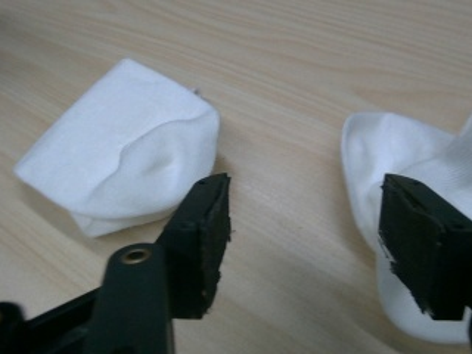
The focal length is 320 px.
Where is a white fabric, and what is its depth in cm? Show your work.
Position in the image: (117, 161)
Opposite edges: (70, 212), (186, 90)
Size in pixels = √((186 - 70)² + (212 - 90)²) = 168 px
True size ≈ 7.6 cm
Depth = focal length × true size / size in pixels = 320 × 7.6 / 168 = 14.5 cm
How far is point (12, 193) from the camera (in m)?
0.161
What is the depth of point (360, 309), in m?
0.124
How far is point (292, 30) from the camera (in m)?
0.227
